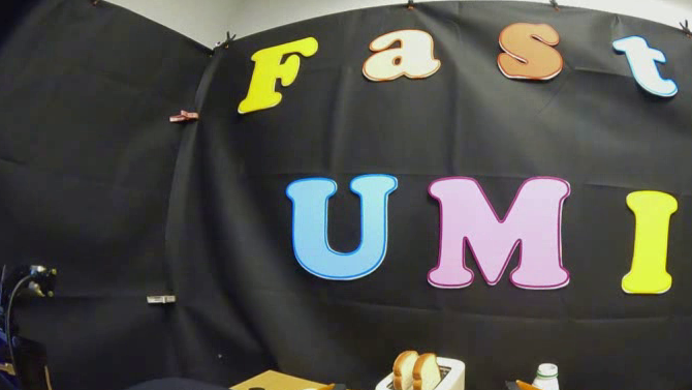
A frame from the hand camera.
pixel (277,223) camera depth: 0.963 m
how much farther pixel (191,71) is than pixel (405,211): 0.284 m
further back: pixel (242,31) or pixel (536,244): pixel (242,31)
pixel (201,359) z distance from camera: 0.926 m
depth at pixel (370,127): 0.922 m
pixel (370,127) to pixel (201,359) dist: 1.007 m
